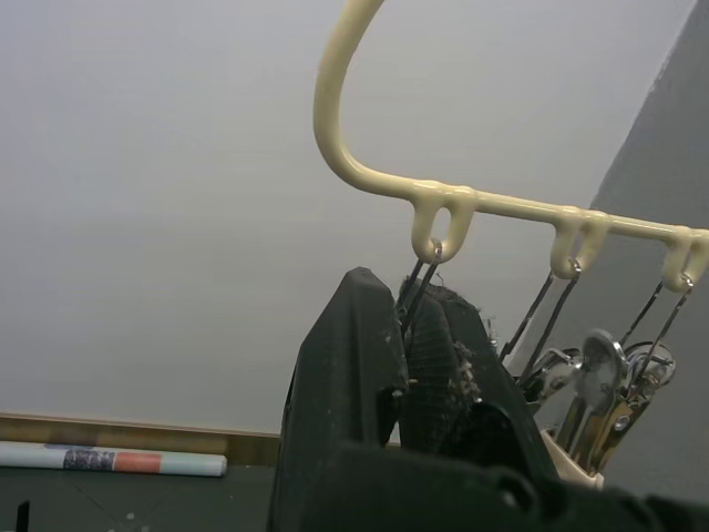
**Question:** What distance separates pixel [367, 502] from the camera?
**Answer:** Around 4.5 cm

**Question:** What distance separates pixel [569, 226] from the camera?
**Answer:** Around 14.4 cm

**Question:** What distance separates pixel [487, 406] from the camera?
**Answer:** Around 6.4 cm

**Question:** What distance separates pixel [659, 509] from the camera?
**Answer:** Around 5.0 cm

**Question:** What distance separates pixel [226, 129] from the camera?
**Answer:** Around 60.6 cm

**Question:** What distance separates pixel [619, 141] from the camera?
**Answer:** Around 72.1 cm

